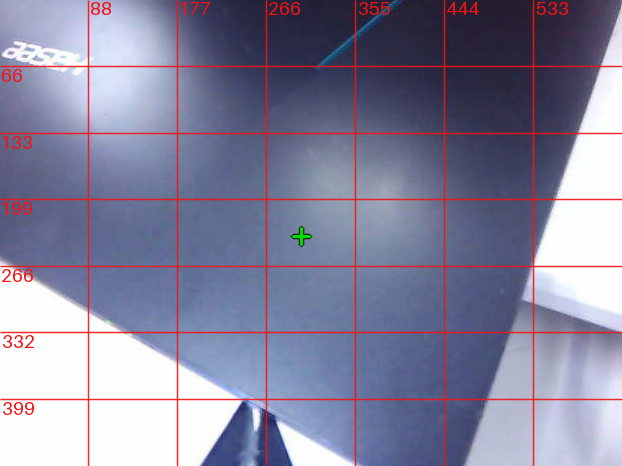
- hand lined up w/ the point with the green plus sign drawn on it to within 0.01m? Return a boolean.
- False
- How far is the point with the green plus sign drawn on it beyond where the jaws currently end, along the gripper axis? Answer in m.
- 0.032m.
